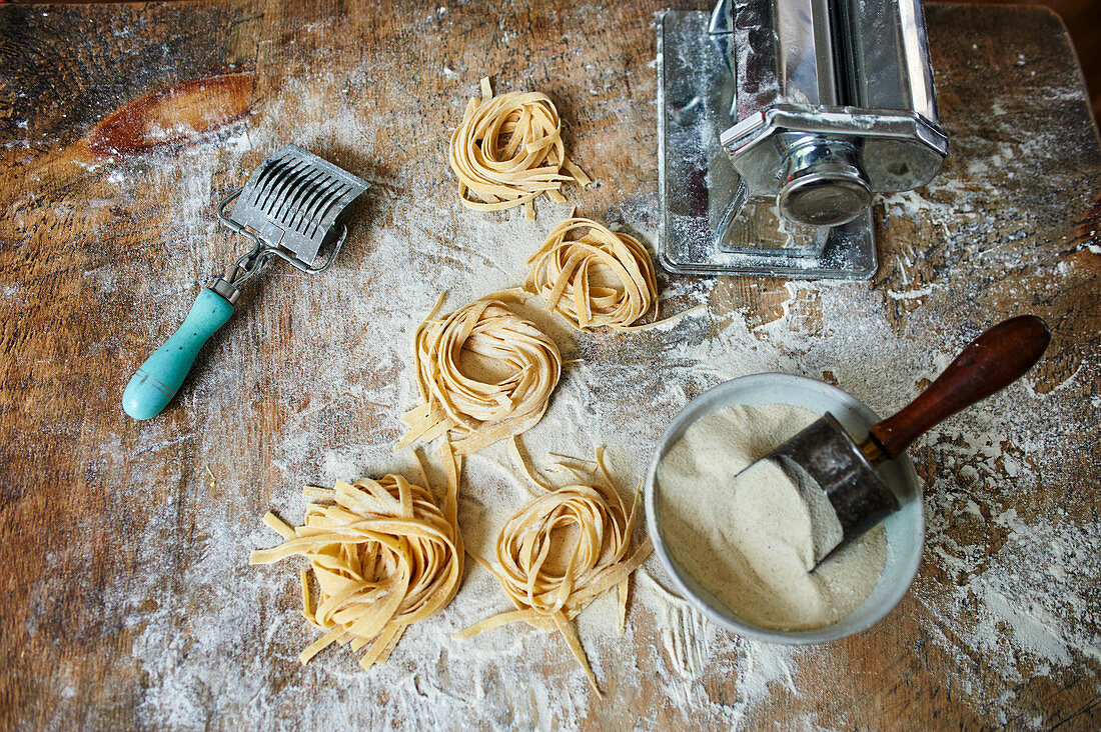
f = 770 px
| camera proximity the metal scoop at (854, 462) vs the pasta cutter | The metal scoop |
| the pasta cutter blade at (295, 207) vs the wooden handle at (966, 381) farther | The pasta cutter blade |
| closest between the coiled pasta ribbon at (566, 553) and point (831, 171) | Point (831, 171) |
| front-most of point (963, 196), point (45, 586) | Point (45, 586) |
